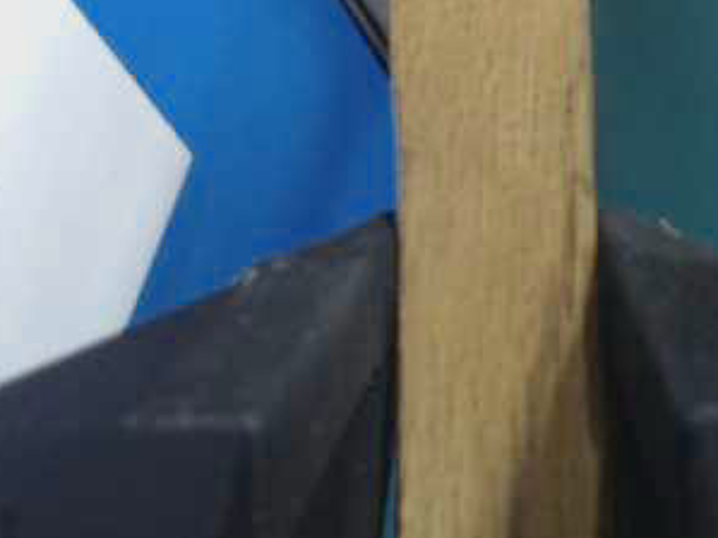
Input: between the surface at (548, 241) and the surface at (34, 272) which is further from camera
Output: surface at (34, 272)
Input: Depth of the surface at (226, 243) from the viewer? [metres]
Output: 0.548
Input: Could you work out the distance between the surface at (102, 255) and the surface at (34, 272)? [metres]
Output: 0.031
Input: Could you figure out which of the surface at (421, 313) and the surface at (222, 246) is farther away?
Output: surface at (222, 246)
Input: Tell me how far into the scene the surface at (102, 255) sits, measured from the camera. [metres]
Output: 0.461
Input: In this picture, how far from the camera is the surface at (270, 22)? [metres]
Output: 0.620
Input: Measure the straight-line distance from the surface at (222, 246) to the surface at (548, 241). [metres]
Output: 0.413
